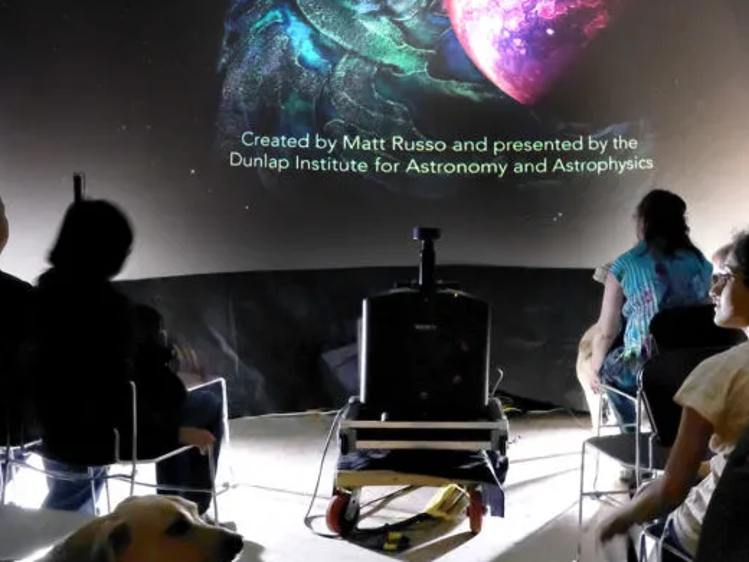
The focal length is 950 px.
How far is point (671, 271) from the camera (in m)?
4.229
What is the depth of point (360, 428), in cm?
351.0
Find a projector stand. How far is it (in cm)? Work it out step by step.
Position in the image: (419, 460)
Edges: (339, 466), (506, 454)
Apparent size = √((506 − 339)² + (466 − 454)²) = 167 px
Real size ≈ 63.7 cm
Distance from the camera = focal length × real size / apparent size = 950 × 63.7 / 167 = 362.4 cm
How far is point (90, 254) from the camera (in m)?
1.792
